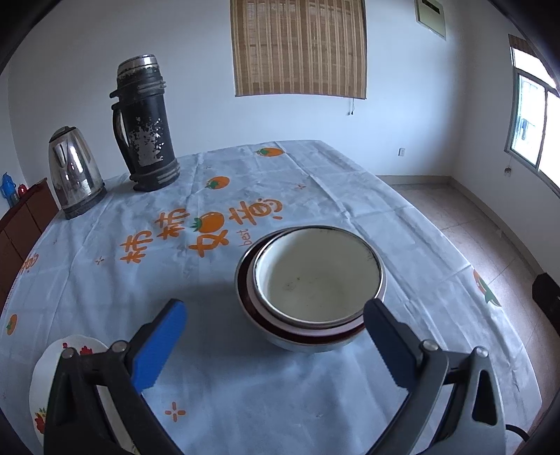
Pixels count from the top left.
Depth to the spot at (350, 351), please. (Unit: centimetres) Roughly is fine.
18
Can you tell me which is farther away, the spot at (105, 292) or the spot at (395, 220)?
spot at (395, 220)
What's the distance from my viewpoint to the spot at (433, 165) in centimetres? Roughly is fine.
217
